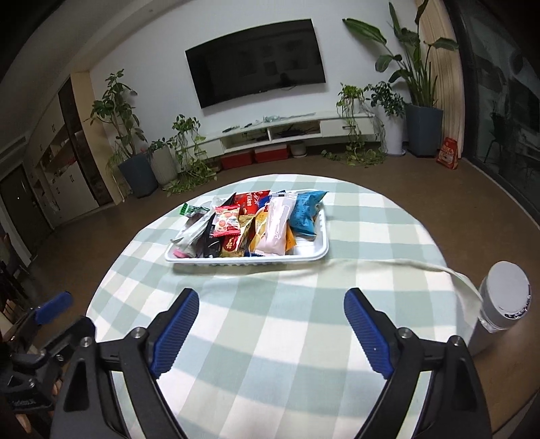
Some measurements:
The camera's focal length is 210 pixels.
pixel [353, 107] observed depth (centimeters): 148.7
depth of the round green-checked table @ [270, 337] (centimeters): 21.0
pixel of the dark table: No dark table in view.
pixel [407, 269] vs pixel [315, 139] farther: pixel [315, 139]
